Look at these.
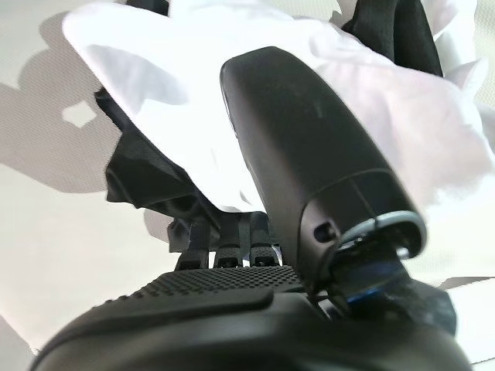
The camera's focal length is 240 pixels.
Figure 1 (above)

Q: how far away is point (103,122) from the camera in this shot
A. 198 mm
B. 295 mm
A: B.
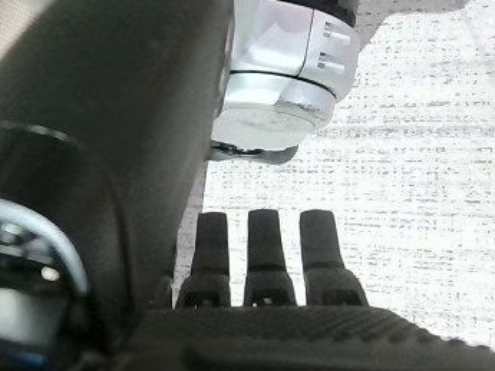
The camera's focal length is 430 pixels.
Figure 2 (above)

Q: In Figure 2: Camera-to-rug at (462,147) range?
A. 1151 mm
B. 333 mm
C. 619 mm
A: C.
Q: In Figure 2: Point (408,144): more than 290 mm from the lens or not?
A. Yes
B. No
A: A.
